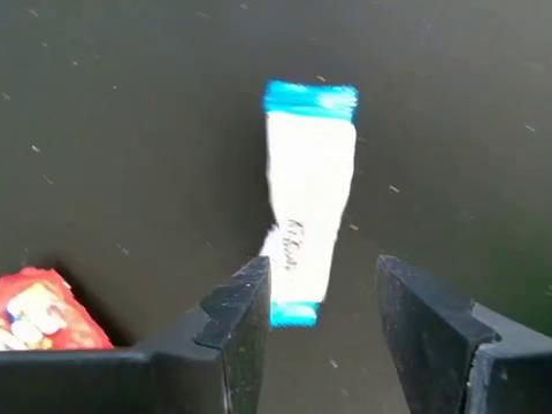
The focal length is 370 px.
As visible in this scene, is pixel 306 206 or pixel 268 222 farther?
pixel 268 222

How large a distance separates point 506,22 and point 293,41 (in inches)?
3.08

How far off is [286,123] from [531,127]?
96 millimetres

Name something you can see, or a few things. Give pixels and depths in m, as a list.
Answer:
- red candy (20, 313): 0.160 m
- blue-and-white candy (309, 196): 0.134 m
- black table (516, 151): 0.142 m

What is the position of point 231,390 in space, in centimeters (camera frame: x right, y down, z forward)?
(-0.8, 3.1, 6.4)

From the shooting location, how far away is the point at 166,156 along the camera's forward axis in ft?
0.50

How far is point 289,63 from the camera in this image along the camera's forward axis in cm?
14.0

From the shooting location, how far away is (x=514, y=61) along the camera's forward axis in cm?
13.4

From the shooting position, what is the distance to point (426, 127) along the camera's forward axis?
14.2cm

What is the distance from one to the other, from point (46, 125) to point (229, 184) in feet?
0.25

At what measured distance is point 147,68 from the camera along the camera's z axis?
0.14m

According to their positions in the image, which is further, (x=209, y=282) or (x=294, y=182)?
(x=209, y=282)

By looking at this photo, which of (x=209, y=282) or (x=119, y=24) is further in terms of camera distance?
(x=209, y=282)

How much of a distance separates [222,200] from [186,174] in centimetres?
1.8

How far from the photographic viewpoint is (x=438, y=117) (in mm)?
141

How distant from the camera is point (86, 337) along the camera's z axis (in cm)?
16.4

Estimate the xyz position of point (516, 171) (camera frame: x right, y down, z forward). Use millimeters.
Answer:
(97, -14, 144)

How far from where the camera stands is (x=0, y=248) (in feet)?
0.55
